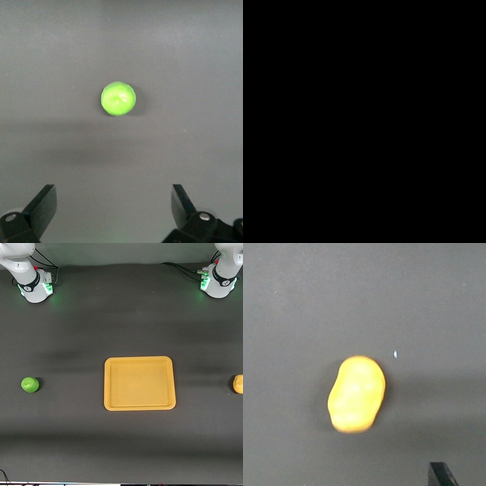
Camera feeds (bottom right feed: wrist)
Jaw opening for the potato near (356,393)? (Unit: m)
The potato near (356,393): about 0.061 meters.
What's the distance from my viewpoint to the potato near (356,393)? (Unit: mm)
It's about 398 millimeters away.
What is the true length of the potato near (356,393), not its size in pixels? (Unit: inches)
Roughly 3.7 inches at its longest.
